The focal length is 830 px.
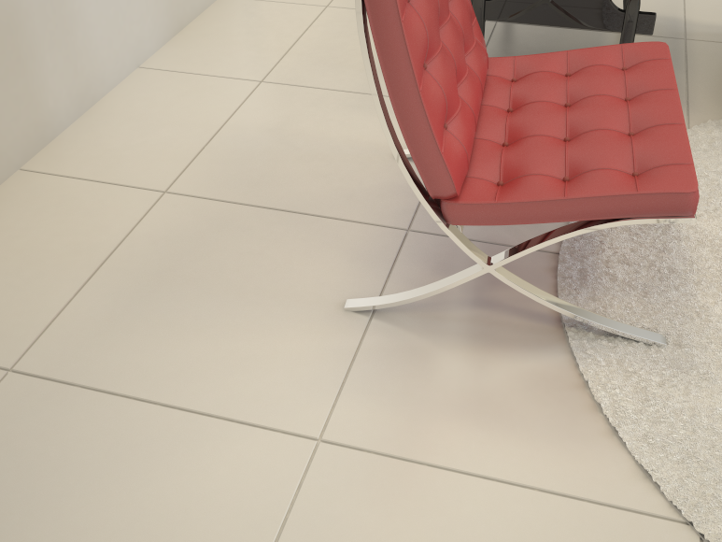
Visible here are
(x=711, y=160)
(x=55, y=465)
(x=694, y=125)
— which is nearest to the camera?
(x=55, y=465)

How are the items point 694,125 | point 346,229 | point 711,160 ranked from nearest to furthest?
point 346,229 < point 711,160 < point 694,125

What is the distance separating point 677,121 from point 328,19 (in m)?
1.82

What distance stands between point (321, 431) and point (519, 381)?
0.42 metres

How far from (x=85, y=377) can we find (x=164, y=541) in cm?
46

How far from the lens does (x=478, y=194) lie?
167cm

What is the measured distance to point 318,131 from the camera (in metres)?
2.54

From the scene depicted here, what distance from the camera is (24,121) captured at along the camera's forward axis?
2400 millimetres

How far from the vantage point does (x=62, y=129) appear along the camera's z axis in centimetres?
257

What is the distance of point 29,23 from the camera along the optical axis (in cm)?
234

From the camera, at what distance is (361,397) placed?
5.58 feet

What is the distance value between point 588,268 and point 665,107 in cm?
41

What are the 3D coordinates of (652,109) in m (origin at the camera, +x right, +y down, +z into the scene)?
(0.64, -0.35, 1.79)

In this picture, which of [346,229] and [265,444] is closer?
[265,444]

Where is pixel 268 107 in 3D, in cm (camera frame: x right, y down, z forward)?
(-30, -53, 266)

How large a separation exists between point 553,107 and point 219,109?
1195 mm

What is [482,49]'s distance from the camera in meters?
2.03

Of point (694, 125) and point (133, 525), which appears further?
point (694, 125)

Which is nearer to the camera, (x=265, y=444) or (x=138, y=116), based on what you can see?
(x=265, y=444)

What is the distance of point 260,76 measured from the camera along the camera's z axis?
284 cm

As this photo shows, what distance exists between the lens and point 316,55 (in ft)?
9.72

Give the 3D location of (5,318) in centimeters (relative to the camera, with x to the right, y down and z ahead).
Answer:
(-82, 11, 192)

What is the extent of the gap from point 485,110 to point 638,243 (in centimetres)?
51
